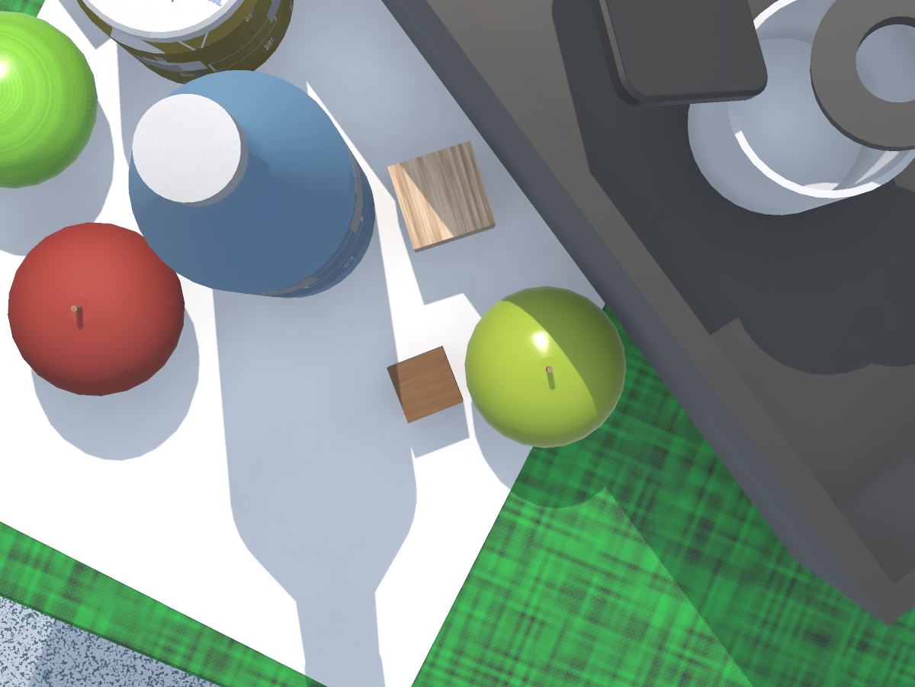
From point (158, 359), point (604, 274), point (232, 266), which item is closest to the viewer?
point (232, 266)

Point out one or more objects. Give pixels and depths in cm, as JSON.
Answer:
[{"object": "block", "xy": [425, 384], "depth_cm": 75.3}]

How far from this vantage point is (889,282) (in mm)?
775

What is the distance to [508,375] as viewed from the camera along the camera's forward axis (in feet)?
2.354

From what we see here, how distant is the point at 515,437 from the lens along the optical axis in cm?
73.5

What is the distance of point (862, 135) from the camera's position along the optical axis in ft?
2.119

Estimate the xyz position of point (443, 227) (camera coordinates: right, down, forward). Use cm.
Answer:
(-0.6, -5.0, 74.0)

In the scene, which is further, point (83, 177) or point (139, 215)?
point (83, 177)

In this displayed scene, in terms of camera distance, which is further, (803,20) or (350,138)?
(350,138)

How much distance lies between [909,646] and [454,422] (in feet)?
0.755

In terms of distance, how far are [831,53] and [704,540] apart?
0.790ft

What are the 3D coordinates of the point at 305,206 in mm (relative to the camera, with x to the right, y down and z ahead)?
(-50, -45, 566)

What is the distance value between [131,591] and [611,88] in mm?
314

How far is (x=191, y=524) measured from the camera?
0.780m

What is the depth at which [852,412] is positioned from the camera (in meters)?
0.776

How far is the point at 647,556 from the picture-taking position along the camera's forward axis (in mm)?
781

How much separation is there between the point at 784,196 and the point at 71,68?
30.0 cm

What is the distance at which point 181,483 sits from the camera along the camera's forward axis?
779mm
